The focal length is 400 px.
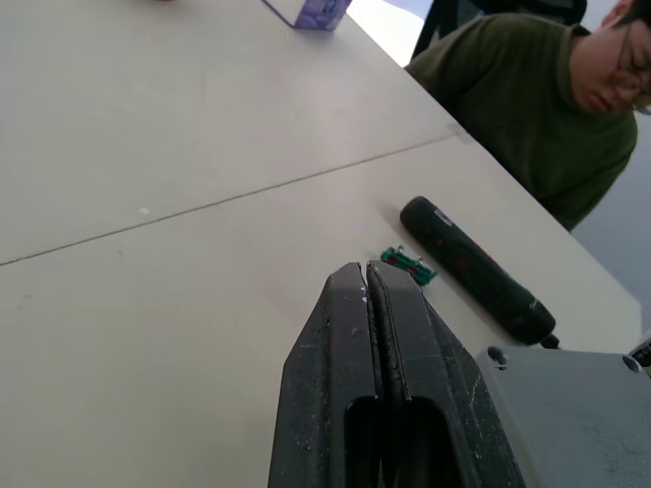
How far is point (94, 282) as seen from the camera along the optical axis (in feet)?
0.668

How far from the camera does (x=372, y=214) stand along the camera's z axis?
1.257 feet

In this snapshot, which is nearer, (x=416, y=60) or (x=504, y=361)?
(x=504, y=361)

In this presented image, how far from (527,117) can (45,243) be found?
2.824 ft

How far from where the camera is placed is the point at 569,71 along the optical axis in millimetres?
743

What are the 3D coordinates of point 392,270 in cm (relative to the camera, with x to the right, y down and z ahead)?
(1.4, 0.6, 8.3)

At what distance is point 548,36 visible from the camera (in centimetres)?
76.8

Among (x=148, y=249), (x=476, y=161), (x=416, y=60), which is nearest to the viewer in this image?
(x=148, y=249)

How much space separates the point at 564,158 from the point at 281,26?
24.87 inches

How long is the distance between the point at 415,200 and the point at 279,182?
132 mm

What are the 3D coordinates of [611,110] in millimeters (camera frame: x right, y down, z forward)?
(521, -241, 719)

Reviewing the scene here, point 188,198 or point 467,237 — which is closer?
point 188,198

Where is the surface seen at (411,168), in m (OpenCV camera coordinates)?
(0.105, -0.092, 0.494)

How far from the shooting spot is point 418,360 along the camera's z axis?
0.202ft

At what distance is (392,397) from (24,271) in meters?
0.202

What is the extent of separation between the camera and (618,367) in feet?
0.510

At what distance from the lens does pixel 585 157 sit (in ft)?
2.699

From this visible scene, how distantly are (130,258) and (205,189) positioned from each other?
84mm

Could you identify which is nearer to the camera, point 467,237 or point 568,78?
point 467,237

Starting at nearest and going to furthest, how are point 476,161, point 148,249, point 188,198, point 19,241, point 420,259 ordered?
point 19,241
point 148,249
point 188,198
point 420,259
point 476,161

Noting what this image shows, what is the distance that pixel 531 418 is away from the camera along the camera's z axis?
12.7cm

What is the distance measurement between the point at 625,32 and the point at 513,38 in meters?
0.190

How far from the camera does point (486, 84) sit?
0.830m
